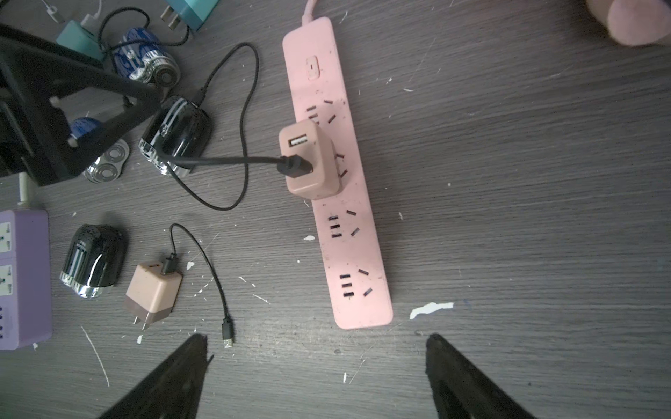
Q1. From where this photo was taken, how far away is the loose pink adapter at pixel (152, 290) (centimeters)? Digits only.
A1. 23.2

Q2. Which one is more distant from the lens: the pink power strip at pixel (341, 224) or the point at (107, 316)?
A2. point at (107, 316)

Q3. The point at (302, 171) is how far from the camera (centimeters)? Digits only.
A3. 14.4

